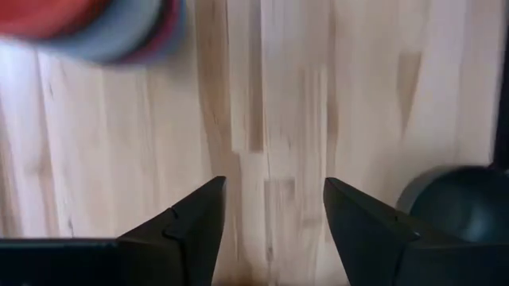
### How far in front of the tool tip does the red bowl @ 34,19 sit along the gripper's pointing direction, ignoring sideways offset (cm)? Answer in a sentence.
Ignoring sideways offset, the red bowl @ 34,19 is ahead of the fingertips along the tool axis by 7.5 centimetres.

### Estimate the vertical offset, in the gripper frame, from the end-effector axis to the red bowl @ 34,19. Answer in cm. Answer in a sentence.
For the arm to point straight at the red bowl @ 34,19, its up/down shift in the end effector's frame is 7.4 centimetres up.

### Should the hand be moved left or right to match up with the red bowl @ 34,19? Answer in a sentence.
In the photo, the red bowl @ 34,19 is found to the left of the gripper.

